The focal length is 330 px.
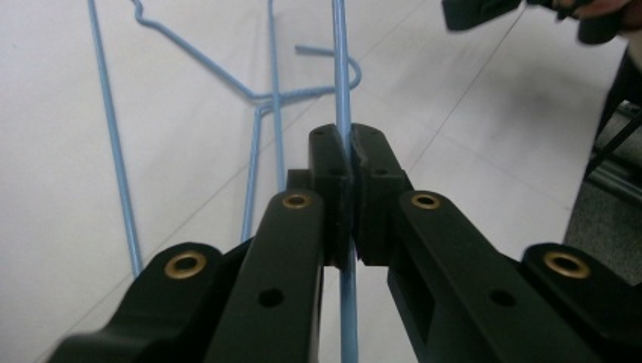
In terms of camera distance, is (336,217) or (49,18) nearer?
(336,217)

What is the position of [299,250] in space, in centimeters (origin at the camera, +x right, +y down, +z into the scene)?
(-0.4, 1.3, 6.4)

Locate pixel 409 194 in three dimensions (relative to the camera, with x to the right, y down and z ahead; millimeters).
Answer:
(23, 3, 82)

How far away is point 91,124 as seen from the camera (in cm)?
22.6

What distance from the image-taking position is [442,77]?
29.1 cm

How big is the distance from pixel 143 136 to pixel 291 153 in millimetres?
103

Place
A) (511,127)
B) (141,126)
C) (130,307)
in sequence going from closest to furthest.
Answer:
(130,307)
(141,126)
(511,127)

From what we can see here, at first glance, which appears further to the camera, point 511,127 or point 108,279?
point 511,127

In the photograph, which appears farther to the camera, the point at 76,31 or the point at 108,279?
the point at 76,31

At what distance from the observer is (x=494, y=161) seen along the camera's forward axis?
0.246 m

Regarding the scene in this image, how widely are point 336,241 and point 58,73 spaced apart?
276mm

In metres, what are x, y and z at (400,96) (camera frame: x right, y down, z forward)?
(0.068, -0.071, 0.273)

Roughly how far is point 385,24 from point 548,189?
211 millimetres

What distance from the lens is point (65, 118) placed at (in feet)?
0.743

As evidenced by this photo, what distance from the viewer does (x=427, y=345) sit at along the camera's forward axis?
0.214 feet

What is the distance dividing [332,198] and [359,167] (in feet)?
0.042

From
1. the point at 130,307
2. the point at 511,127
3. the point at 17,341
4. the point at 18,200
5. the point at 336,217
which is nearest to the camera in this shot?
the point at 130,307

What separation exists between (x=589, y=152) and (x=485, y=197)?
113mm

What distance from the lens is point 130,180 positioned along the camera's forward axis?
207 millimetres

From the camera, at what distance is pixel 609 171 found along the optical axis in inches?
37.44

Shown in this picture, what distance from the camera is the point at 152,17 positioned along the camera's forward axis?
29.4 cm

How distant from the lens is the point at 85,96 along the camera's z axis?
23.9 centimetres

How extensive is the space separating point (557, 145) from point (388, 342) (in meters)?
0.211
